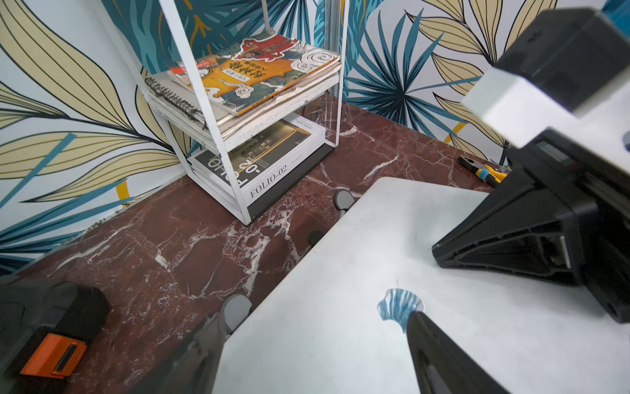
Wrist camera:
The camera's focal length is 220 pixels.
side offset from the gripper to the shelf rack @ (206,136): 14cm left
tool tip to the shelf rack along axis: 23cm
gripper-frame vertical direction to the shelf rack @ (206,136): up
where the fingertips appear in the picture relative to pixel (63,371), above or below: above
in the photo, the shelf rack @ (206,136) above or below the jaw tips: above
